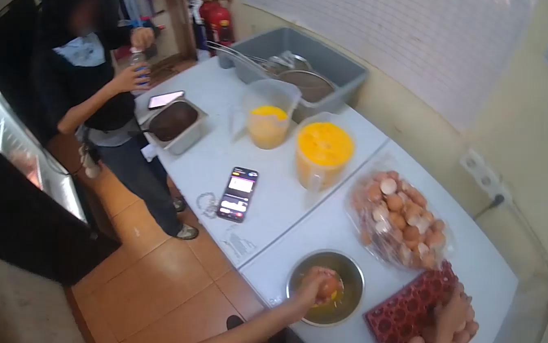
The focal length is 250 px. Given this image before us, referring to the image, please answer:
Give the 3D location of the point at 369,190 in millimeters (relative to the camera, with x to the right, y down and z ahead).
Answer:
(250, 51, 622)

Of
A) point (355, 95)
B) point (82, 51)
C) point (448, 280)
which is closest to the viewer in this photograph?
point (448, 280)

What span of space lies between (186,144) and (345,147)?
0.491 meters

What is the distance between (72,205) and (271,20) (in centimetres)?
152.9

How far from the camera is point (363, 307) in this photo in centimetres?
54.2

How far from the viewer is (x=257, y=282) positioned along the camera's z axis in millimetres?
587

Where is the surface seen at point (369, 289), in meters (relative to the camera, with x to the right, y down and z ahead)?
(0.250, 0.305, 0.566)

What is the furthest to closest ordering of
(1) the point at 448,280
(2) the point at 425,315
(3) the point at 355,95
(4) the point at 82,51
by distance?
(3) the point at 355,95
(4) the point at 82,51
(1) the point at 448,280
(2) the point at 425,315

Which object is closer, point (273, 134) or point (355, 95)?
point (273, 134)

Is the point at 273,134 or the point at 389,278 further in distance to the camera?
the point at 273,134

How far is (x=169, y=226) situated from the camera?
4.431 ft

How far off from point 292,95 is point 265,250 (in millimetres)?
433

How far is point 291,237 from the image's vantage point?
2.111 ft

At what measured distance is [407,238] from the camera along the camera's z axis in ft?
1.800

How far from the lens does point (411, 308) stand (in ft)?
1.603

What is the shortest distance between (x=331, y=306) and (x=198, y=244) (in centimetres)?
113.1

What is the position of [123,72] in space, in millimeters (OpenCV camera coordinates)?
(-474, -314, 647)

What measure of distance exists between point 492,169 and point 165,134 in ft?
3.592

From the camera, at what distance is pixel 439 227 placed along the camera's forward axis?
22.59 inches

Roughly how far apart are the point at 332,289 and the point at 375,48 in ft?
2.468

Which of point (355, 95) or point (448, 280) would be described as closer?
point (448, 280)

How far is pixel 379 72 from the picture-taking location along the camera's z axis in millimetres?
788

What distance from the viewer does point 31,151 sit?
89.3 cm
